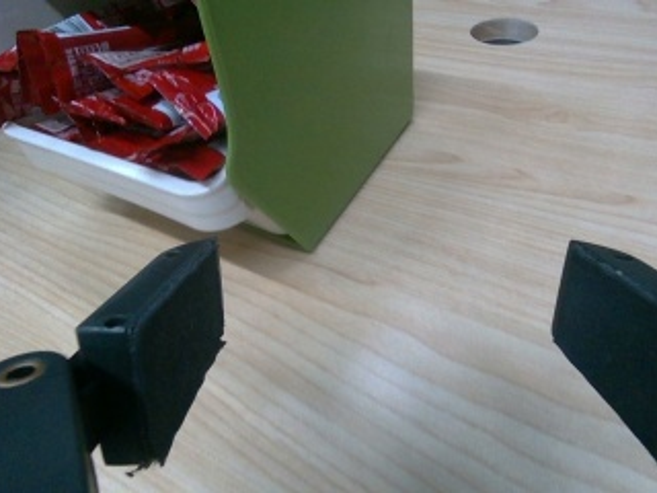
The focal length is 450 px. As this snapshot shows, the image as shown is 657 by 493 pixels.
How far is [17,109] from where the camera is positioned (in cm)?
19.5

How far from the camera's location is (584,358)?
3.41 inches

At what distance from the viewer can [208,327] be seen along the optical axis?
0.087 m

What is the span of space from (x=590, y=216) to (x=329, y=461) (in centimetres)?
15.5

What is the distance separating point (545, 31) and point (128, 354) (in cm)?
37.7

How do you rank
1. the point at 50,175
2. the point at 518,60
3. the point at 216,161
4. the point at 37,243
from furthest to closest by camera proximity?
the point at 518,60 > the point at 50,175 > the point at 37,243 > the point at 216,161

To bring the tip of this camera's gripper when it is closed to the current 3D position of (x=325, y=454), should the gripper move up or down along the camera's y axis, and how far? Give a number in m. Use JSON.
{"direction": "down", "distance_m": 0.062}

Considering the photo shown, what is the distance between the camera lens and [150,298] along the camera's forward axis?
70 millimetres

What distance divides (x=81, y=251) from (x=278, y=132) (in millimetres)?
139

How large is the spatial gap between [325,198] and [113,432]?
0.146 metres

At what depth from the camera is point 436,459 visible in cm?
14.0

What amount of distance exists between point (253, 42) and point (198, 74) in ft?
0.089

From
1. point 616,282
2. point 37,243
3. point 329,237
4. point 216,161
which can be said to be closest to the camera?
point 616,282

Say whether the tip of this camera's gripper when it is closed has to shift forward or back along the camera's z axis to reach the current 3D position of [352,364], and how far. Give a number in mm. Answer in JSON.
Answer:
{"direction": "forward", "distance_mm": 55}

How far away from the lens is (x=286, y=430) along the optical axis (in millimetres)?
154

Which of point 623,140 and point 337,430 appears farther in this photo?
point 623,140

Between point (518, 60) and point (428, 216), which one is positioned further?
point (518, 60)

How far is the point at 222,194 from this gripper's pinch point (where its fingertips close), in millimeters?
66

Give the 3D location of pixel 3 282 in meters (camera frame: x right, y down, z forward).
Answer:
(-0.160, 0.018, 0.224)

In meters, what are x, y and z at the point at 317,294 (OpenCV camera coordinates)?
(-0.005, 0.021, 0.191)

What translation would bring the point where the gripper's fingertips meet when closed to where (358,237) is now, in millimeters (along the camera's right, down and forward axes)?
(1, -11, 99)

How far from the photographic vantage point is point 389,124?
0.783 feet

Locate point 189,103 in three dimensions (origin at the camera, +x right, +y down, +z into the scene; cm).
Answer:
(-4.4, -4.5, 14.3)

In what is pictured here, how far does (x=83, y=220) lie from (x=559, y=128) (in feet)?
0.887

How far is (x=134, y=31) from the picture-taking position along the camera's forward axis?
18.5 centimetres

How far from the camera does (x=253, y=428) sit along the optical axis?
15.6cm
